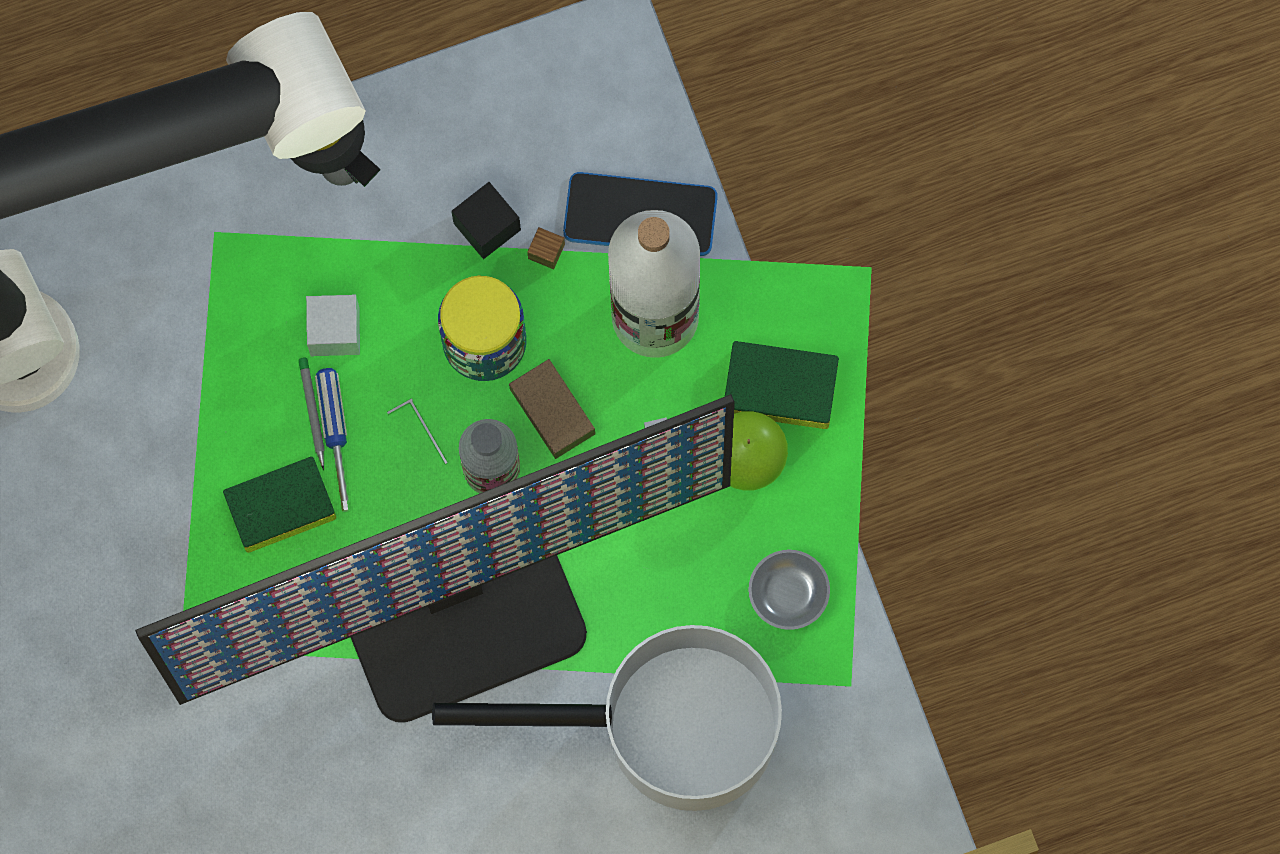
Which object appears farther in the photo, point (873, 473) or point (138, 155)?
point (873, 473)

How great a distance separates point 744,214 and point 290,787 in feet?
4.12

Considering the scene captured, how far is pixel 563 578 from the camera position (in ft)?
14.96

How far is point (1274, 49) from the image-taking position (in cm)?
555.8

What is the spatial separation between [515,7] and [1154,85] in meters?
0.78

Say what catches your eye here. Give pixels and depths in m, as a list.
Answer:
- bottle (654, 283): 4.377 m

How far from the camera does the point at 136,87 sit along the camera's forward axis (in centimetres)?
555.8

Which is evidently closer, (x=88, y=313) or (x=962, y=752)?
(x=88, y=313)

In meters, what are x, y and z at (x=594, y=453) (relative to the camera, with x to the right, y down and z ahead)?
(-0.041, 0.024, 4.131)

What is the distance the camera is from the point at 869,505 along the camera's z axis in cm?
543.4

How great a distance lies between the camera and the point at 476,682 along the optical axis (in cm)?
453.6

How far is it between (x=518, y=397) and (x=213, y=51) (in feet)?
3.75

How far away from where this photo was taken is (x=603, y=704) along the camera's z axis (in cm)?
445.3

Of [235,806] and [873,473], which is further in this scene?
[873,473]

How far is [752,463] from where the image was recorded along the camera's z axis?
4.52 metres

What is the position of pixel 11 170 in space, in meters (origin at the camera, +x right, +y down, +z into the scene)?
(-0.556, -0.227, 4.071)

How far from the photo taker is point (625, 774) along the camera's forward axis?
14.792 ft

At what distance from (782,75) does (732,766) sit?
128.4 centimetres
